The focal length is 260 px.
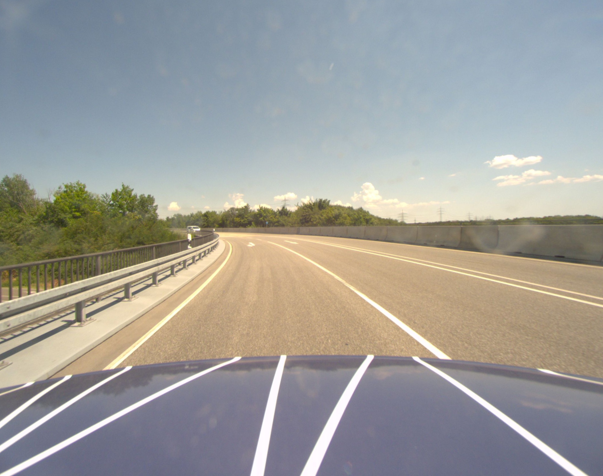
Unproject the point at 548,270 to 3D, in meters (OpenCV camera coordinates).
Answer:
(7.43, 0.96, 8.41)

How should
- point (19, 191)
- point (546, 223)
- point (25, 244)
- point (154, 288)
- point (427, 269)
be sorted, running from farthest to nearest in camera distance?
1. point (19, 191)
2. point (25, 244)
3. point (546, 223)
4. point (427, 269)
5. point (154, 288)

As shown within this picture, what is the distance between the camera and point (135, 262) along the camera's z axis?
20.9ft

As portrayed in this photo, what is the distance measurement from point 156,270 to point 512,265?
11448 millimetres

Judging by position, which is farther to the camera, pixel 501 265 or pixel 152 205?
pixel 152 205

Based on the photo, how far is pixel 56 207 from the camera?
4201 centimetres

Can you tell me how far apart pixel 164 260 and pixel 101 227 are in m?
45.1

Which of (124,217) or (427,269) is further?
(124,217)

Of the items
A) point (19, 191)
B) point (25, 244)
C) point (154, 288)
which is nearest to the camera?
point (154, 288)

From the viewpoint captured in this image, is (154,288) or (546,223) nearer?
(154,288)

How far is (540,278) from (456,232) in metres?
7.26

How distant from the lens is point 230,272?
9.57 metres

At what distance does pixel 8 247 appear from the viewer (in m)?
37.9

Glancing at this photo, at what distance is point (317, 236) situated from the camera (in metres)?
31.9

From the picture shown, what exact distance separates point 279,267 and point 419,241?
10789mm

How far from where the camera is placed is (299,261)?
474 inches

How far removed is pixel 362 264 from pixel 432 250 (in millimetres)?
6341

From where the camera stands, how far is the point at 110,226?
4203 centimetres

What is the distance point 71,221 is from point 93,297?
57922mm

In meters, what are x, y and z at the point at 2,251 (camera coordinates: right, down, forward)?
(-47.27, 2.15, 37.43)

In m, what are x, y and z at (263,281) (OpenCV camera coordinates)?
(-1.21, 1.35, 8.02)

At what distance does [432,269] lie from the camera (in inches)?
354

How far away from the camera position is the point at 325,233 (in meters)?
32.7
